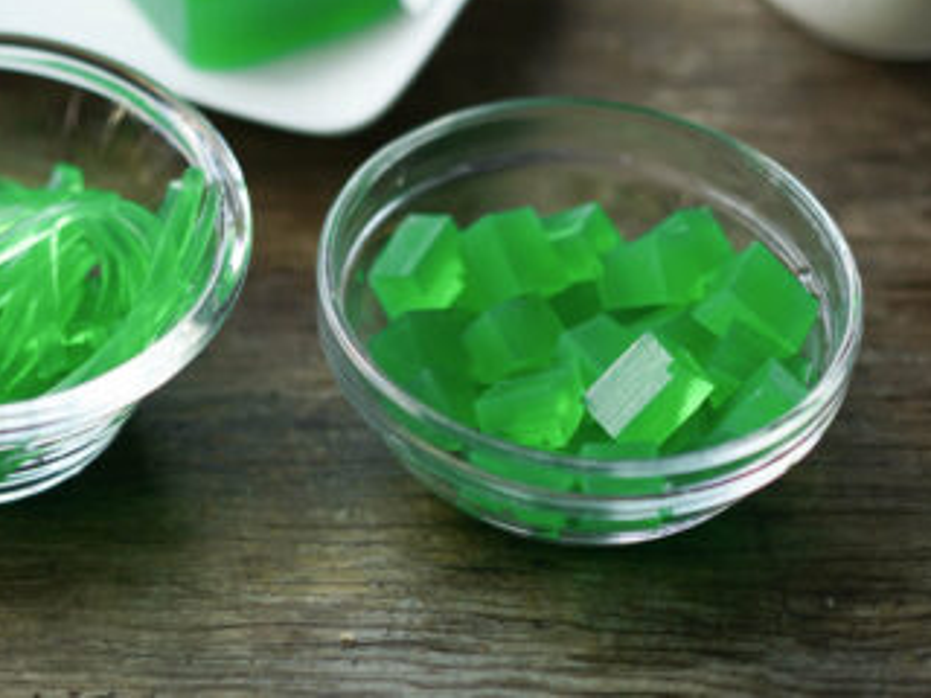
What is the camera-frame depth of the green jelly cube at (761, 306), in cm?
73.7
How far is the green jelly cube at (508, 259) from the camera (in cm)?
75.0
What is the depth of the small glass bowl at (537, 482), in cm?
76.0
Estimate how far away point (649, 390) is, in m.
0.721
